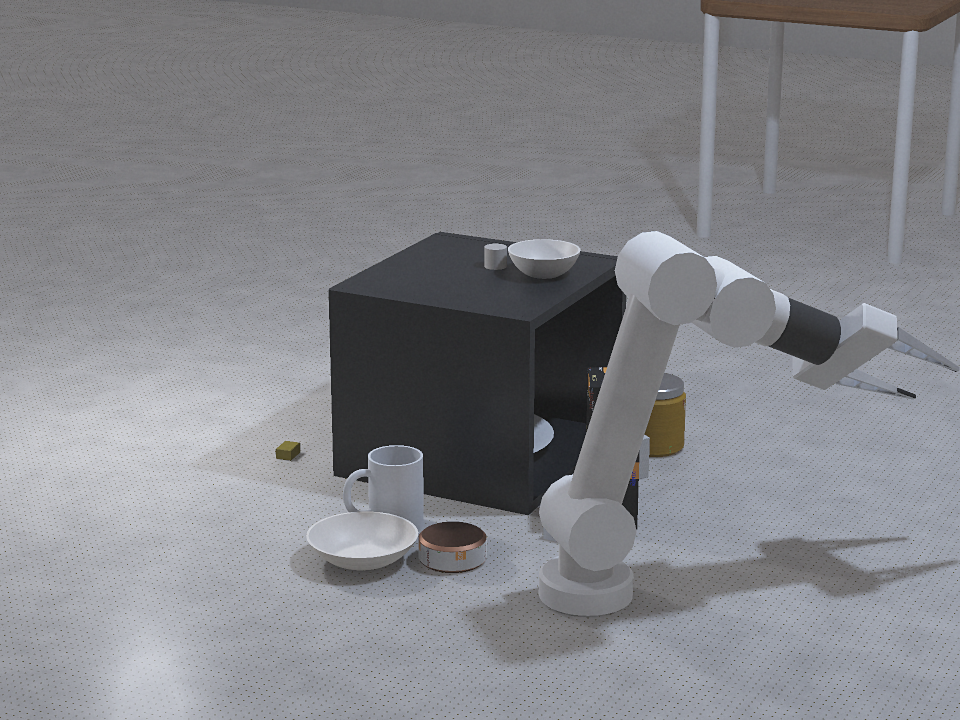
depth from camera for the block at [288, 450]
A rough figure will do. Roughly 2.8 metres
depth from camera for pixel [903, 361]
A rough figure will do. Roughly 3.2 metres
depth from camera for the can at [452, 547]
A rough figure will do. Roughly 2.4 metres
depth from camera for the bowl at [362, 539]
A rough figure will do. Roughly 2.5 metres
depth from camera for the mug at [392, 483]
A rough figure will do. Roughly 2.5 metres
